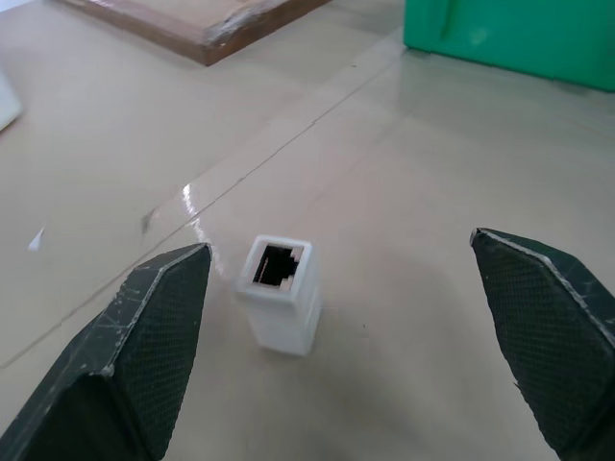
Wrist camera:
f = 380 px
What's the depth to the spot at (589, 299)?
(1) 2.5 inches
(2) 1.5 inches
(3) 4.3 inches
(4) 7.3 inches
(1)

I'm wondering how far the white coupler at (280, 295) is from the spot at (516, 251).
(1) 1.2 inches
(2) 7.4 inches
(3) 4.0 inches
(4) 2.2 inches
(4)

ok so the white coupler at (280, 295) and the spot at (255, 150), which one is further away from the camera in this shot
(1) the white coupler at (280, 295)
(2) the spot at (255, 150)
(2)

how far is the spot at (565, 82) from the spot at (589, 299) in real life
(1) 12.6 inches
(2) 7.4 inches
(2)

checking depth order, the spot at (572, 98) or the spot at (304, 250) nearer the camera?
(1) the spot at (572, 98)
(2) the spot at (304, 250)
(2)

